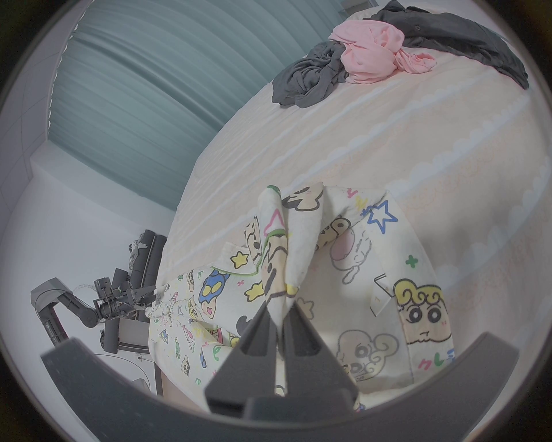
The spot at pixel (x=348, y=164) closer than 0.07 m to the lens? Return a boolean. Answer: False
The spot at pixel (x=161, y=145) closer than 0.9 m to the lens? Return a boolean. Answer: False
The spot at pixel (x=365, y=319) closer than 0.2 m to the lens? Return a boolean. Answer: True
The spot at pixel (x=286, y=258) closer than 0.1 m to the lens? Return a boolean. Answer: True
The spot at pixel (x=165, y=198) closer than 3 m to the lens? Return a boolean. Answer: True
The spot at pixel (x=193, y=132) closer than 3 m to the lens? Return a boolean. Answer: True
